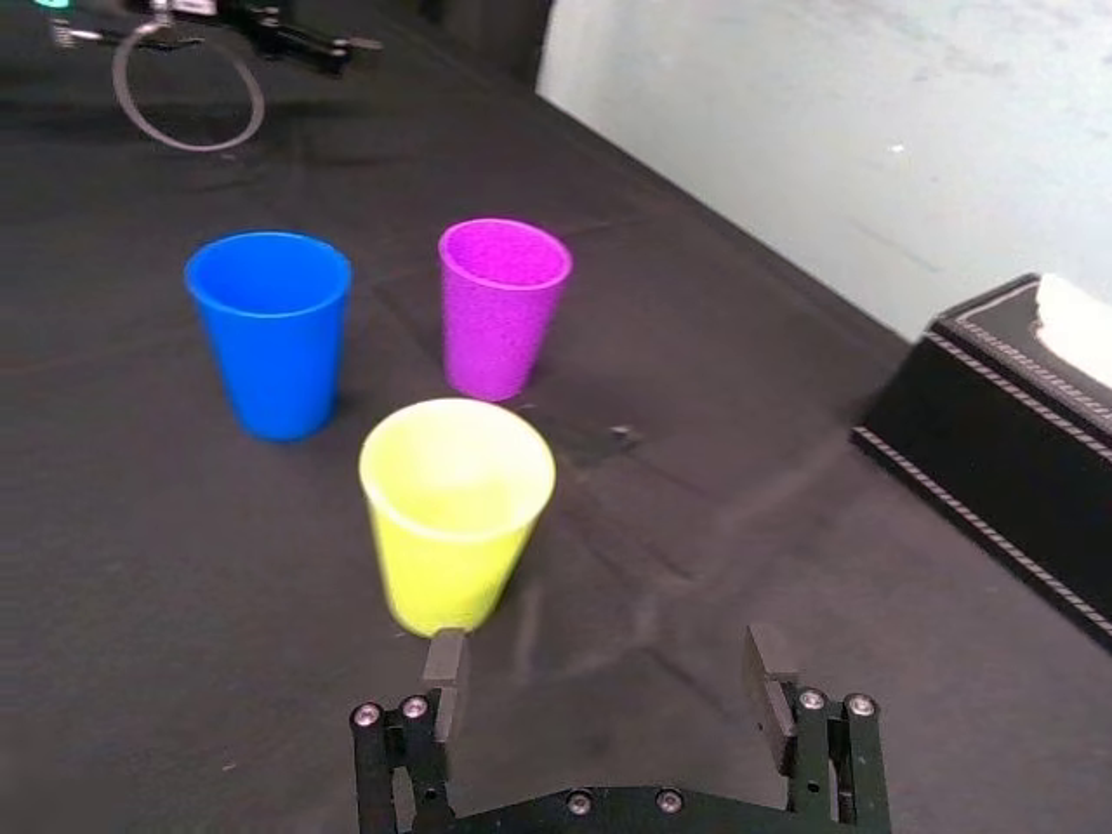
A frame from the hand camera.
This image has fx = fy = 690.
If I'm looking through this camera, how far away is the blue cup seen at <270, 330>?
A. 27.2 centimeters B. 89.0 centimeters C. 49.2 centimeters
A
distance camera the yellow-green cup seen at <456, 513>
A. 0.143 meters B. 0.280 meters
B
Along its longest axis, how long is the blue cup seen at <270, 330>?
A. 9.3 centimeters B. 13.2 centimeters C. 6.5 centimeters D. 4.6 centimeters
A
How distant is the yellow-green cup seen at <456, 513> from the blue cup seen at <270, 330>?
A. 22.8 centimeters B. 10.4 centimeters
B
